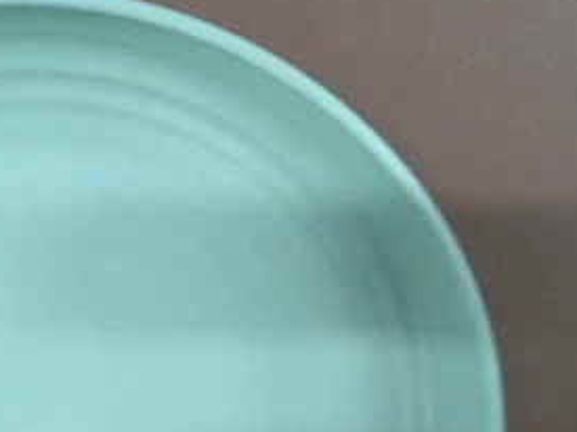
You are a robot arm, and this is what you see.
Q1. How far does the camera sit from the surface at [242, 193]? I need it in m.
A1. 0.18 meters

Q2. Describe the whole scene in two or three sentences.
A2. Part of a round, pale green plate or shallow dish fills most of the view, with its curved rim sweeping from the top left to the bottom right. It rests on a plain brown surface, and a soft shadow band falls across both. The image is slightly blurry, and nothing is visible on the part of the dish in view.

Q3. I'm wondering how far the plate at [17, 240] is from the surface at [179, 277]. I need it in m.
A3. 0.04 meters

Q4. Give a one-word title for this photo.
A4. Plate

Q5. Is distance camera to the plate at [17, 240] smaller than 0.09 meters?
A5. no

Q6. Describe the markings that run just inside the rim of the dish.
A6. Faint concentric curved ridges

